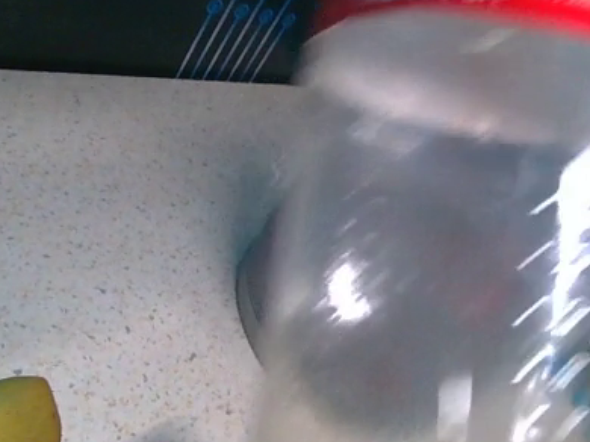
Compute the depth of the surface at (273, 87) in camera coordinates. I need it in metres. Looks like 0.726 metres.
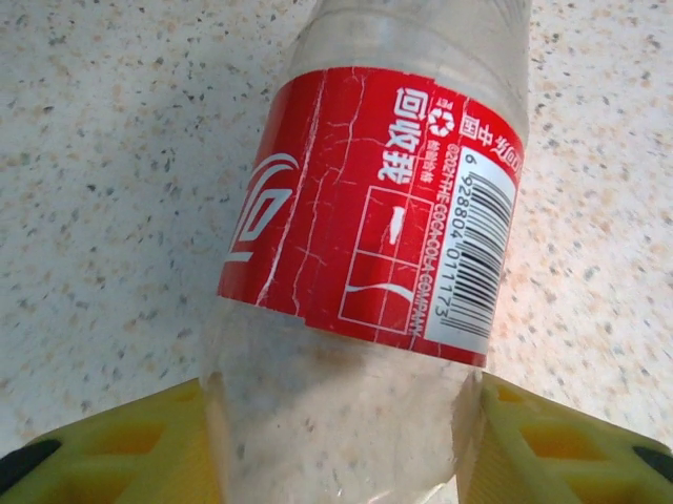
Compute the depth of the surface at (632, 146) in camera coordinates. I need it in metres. Looks like 0.142 metres.
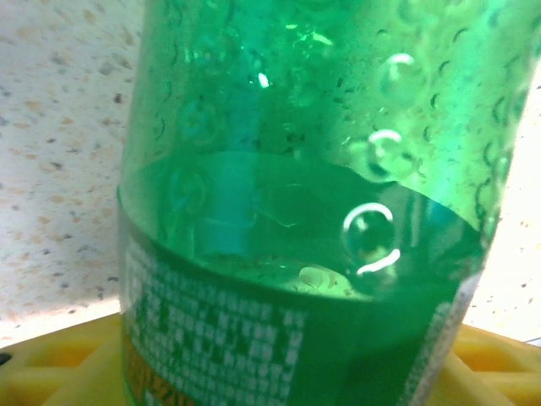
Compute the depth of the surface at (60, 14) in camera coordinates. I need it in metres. Looks like 0.072 metres.
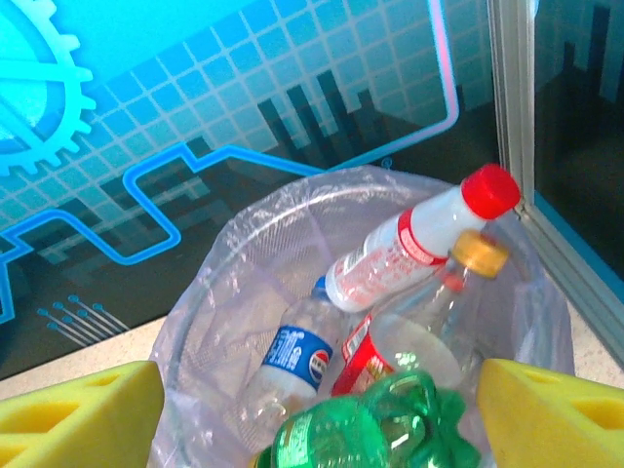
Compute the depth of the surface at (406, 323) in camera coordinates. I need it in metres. Looks like 0.253 metres.
